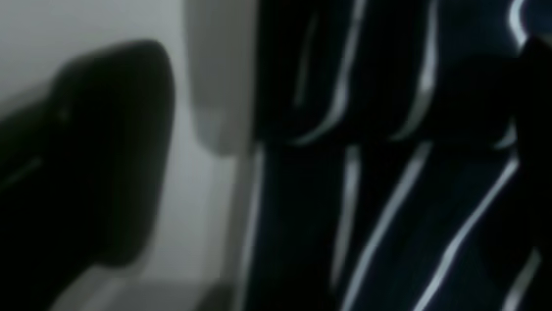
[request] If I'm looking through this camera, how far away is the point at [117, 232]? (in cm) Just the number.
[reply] 9.1
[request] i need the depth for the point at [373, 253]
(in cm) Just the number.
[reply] 10.9
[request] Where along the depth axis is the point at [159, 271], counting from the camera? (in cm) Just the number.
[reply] 11.8
